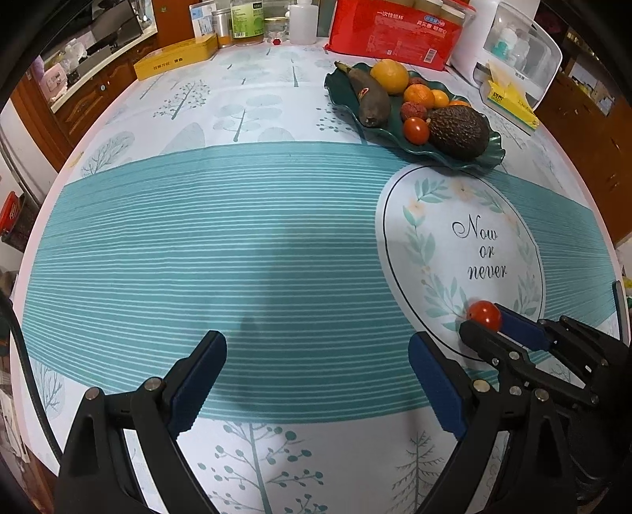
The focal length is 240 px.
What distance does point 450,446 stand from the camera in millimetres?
115

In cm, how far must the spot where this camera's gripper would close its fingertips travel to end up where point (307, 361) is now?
2.3

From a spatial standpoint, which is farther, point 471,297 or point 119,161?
point 119,161

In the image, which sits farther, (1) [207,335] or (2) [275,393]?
(2) [275,393]

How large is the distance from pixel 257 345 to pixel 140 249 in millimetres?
122

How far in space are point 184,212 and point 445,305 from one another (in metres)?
0.212

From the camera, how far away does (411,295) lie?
0.158 metres

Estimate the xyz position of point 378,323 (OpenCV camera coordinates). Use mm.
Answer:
(41, 35, 149)

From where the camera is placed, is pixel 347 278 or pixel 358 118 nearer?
pixel 347 278

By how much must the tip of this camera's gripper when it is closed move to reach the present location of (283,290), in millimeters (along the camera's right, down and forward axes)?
(-20, -21, 23)

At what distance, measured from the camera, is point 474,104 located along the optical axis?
312 mm

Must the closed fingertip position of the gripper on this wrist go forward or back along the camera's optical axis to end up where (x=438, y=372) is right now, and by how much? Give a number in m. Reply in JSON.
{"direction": "back", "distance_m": 0.052}

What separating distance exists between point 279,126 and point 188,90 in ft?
0.677

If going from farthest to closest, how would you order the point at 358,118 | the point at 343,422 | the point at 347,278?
1. the point at 358,118
2. the point at 347,278
3. the point at 343,422

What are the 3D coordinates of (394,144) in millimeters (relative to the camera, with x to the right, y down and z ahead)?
(84, -129, 220)

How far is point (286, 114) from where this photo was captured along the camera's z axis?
0.754 feet

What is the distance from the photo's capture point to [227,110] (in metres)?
0.232

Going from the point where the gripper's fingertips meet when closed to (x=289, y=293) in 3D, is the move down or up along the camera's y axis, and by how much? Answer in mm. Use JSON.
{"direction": "up", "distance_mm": 19}

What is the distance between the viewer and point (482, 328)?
4.80 inches

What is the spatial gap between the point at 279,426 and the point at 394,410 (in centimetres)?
7.1

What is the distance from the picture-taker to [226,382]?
5.06 inches

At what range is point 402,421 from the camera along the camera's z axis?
0.124 m

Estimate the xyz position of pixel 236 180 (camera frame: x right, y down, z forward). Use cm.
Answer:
(-6.5, -7.3, 18.7)

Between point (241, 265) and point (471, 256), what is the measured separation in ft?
0.596

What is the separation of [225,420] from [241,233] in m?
0.127

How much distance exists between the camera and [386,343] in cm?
14.4

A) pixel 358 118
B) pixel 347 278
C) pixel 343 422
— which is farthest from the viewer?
pixel 358 118
